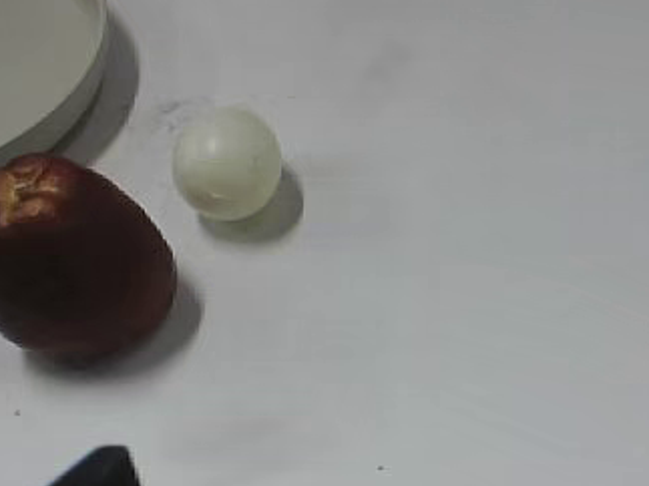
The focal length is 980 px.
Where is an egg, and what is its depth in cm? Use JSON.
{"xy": [228, 163], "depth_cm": 40.3}
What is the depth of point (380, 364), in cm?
38.6
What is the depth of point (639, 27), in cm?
50.9
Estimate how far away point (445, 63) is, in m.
0.50
